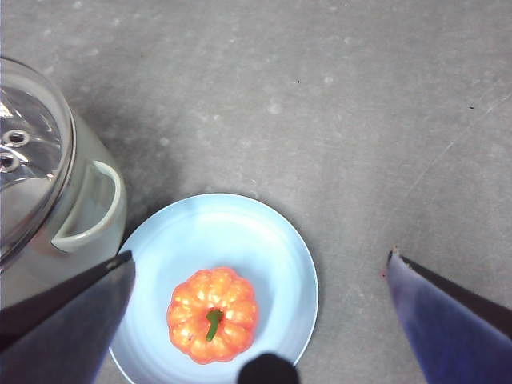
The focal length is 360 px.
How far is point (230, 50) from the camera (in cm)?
51.5
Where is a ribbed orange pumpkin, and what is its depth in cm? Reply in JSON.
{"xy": [214, 314], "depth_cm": 29.5}
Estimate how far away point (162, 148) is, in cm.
44.0
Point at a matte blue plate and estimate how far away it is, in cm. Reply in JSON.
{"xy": [264, 241], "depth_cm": 38.0}
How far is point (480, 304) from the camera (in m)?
0.092
